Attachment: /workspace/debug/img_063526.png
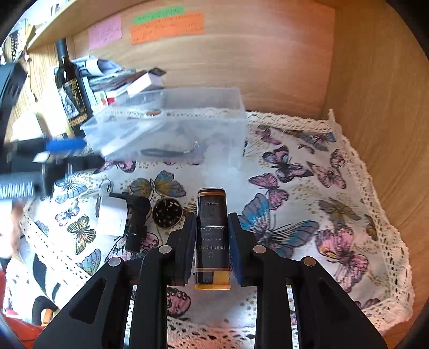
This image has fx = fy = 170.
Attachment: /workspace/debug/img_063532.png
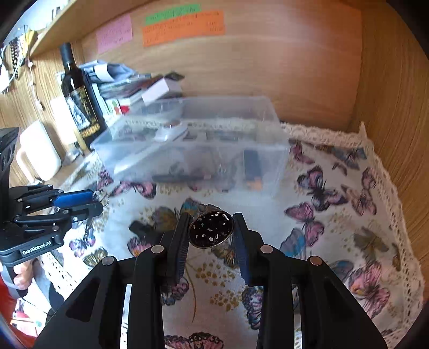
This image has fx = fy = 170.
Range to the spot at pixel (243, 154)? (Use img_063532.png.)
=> Depth: 0.160 m.
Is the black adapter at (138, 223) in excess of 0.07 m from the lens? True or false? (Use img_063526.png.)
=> True
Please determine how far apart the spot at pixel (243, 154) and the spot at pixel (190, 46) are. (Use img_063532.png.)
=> Close to 0.311 m.
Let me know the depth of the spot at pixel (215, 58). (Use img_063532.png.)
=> Approximately 0.299 m.
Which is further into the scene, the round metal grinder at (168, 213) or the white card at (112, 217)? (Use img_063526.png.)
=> The round metal grinder is further away.
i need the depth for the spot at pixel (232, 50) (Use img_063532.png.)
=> Close to 0.275 m.
